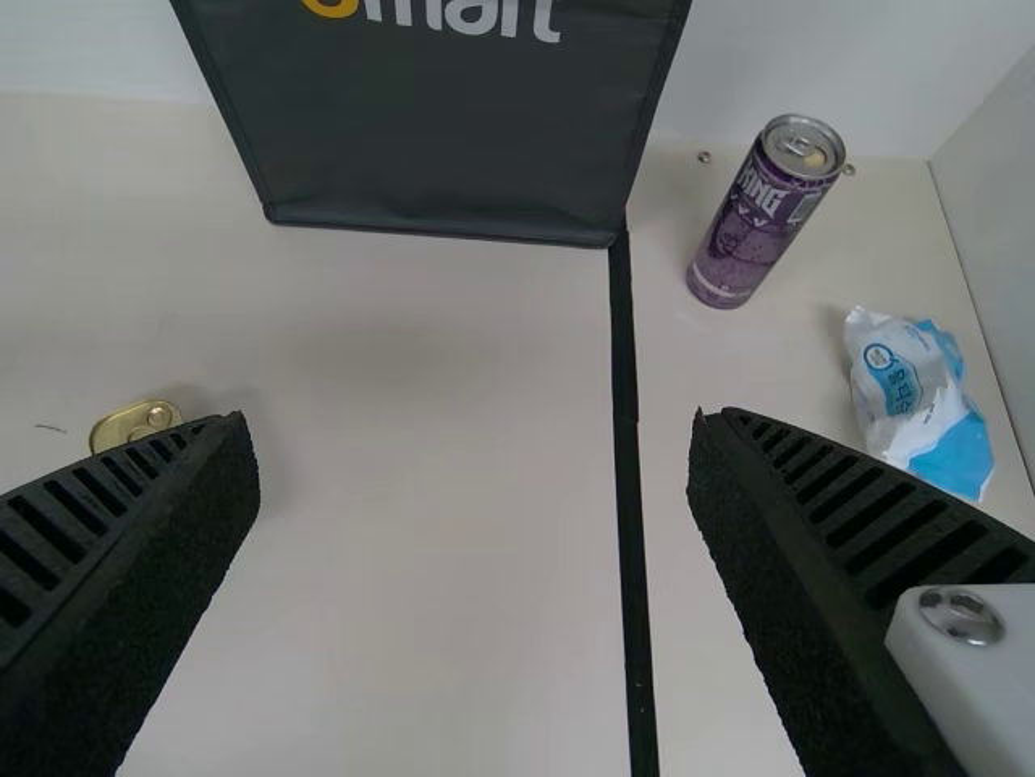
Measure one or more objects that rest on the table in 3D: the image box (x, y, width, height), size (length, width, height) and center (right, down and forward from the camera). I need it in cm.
1. purple beverage can: [686, 115, 160, 194], [6.3, 5.4, 15.0], [17.4, -11.8, 46.7] cm

